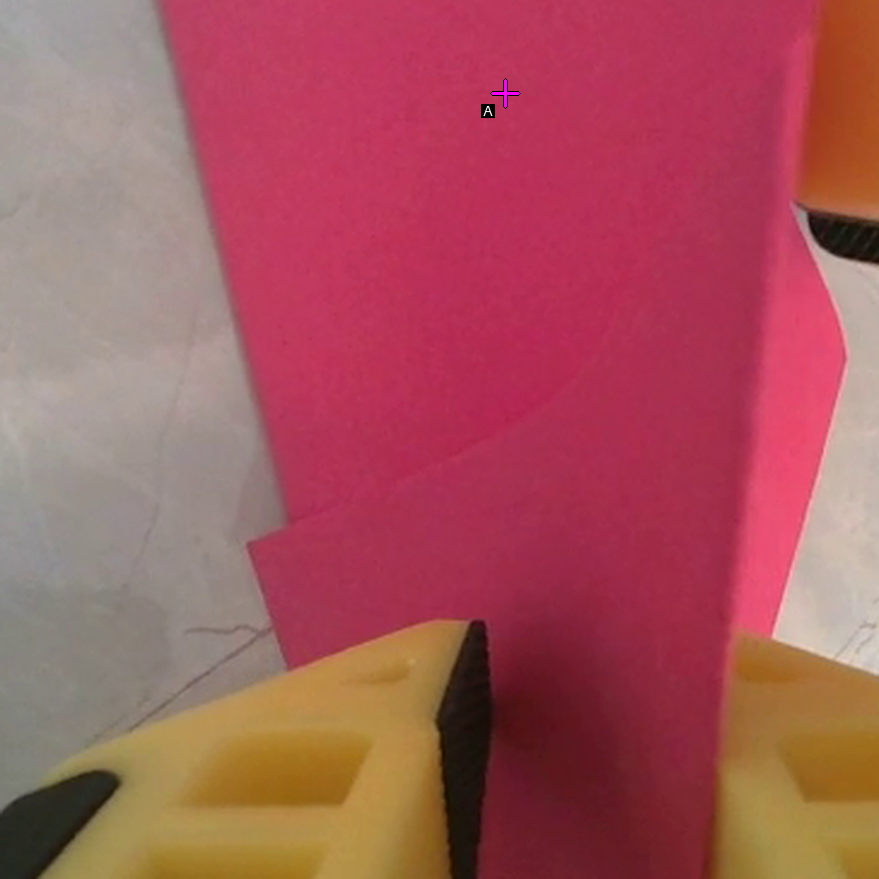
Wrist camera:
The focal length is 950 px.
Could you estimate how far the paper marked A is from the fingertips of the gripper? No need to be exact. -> 7cm away.
